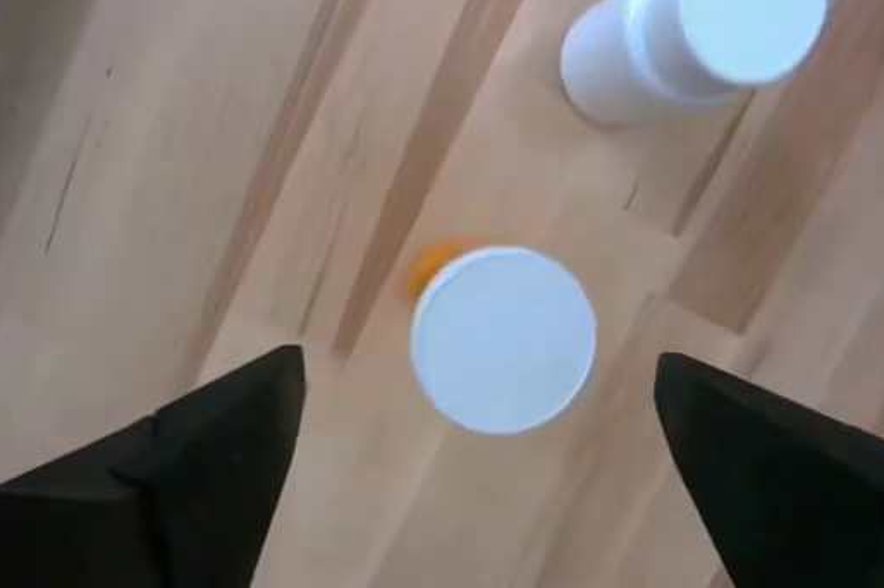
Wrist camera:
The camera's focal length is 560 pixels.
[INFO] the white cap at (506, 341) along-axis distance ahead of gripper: 0.020 metres
